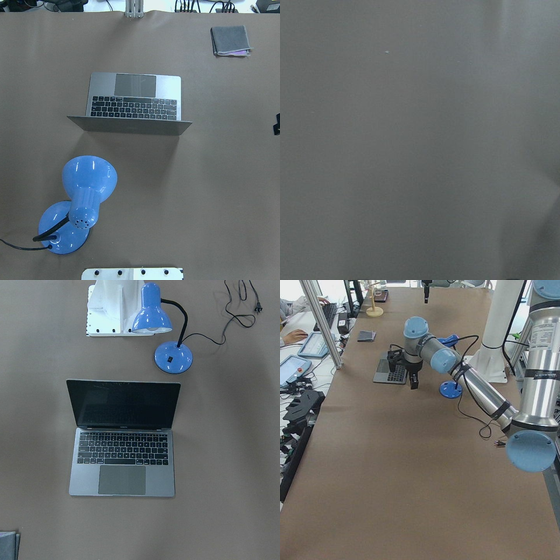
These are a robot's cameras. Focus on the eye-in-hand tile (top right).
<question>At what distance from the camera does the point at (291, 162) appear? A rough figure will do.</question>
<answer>About 431mm.</answer>
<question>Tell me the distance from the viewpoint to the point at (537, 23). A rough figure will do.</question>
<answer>About 550mm.</answer>
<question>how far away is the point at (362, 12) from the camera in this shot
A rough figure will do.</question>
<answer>About 473mm.</answer>
